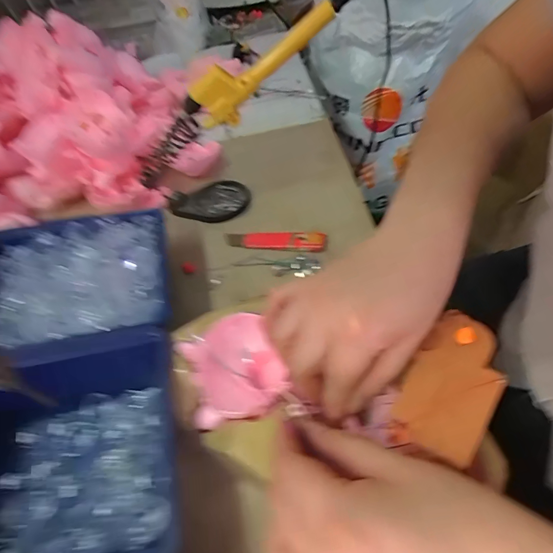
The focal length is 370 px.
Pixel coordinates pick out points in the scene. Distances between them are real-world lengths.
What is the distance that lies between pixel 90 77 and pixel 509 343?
0.59m

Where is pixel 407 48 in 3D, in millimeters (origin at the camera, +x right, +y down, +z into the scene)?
(229, -398, 644)

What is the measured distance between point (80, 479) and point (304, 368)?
0.593 feet

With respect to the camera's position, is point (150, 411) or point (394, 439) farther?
point (150, 411)

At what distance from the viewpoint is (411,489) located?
0.500 ft

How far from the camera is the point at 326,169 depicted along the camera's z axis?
0.46 metres

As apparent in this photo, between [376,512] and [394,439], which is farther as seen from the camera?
[394,439]

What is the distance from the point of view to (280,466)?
16.5cm

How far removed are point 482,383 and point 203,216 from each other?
0.32 meters

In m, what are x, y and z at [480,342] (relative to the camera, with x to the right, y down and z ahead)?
(0.123, 0.040, 0.222)

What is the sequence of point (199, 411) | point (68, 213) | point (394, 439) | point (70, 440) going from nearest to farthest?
point (394, 439) → point (199, 411) → point (70, 440) → point (68, 213)

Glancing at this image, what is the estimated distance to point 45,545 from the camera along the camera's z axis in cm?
23.0

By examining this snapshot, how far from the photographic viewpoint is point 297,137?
1.668ft

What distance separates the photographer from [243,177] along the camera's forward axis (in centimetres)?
46.5

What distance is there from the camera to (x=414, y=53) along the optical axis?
2.147 feet

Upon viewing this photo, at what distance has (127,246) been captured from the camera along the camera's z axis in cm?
33.3

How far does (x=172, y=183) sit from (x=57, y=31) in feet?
0.96

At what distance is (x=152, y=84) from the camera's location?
60.3cm

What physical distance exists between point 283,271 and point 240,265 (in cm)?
4.6

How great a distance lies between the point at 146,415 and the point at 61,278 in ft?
0.46

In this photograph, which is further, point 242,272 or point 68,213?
point 68,213

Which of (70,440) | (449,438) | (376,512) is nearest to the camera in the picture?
(376,512)

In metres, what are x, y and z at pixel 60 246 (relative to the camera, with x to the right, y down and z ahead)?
(-0.198, -0.028, 0.337)
